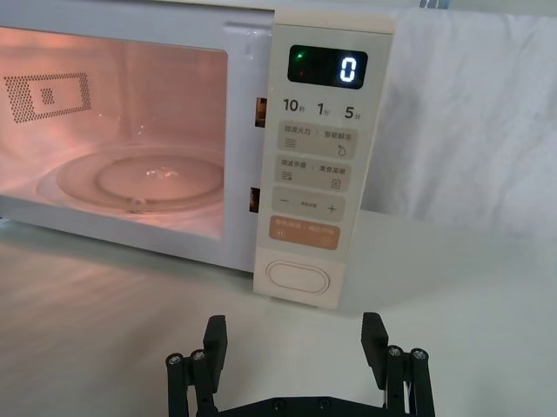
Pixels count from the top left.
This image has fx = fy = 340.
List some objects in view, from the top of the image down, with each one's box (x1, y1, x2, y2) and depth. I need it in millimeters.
1. white microwave oven: [0, 0, 393, 306]; 273 mm
2. glass turntable plate: [56, 147, 224, 213]; 456 mm

